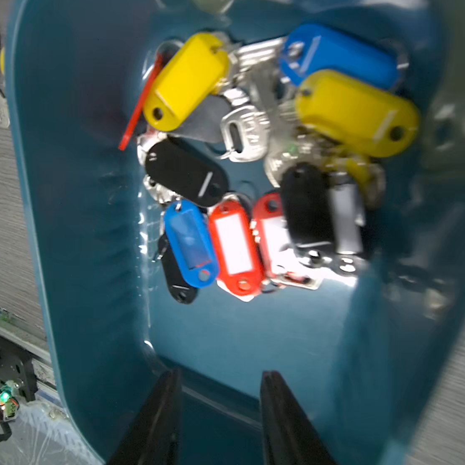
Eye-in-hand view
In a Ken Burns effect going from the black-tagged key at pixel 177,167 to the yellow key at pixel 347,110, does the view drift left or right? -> right
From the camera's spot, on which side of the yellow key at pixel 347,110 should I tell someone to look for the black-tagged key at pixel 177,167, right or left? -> left
